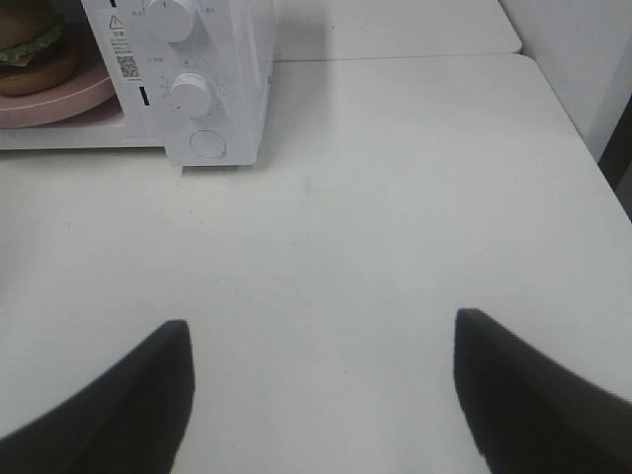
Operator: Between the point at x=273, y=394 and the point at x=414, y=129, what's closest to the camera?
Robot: The point at x=273, y=394
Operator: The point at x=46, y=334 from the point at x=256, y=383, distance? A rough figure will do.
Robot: About 184 mm
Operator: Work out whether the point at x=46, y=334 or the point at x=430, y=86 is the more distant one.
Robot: The point at x=430, y=86
